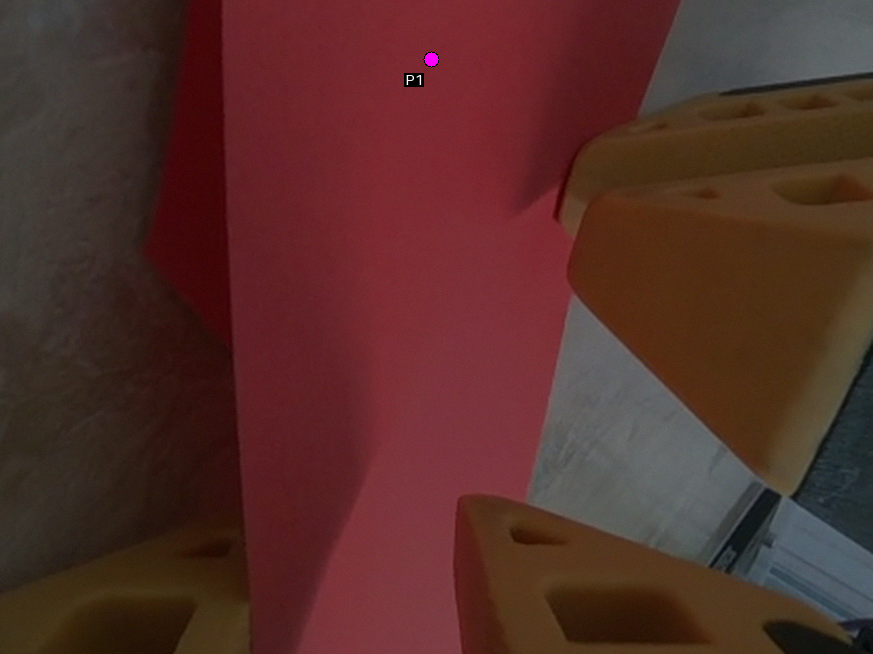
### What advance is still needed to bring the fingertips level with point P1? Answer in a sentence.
Along where the gripper points, the separation between its tips and point P1 is 21 mm.

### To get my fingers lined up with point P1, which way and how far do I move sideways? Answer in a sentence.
The lateral shift required before the jaws line up with point P1 is 7 mm to the right.

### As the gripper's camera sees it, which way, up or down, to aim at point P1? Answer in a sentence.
As shown by the wrist cam, the gripper reaches point P1 in aim by moving up.

